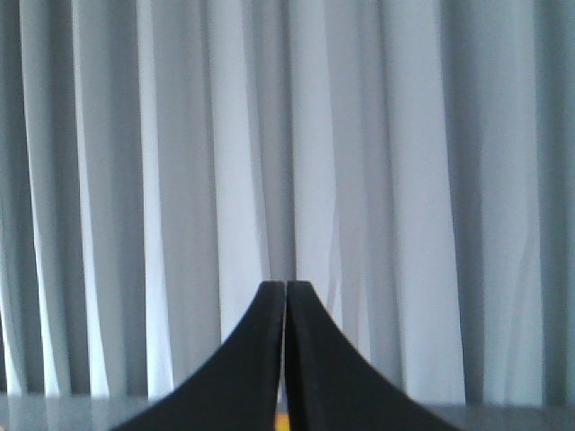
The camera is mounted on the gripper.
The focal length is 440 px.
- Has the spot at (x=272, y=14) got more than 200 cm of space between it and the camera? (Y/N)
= N
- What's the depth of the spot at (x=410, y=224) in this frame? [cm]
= 72.8
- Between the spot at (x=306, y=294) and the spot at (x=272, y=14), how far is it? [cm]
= 71.9
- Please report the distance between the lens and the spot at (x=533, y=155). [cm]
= 69.2
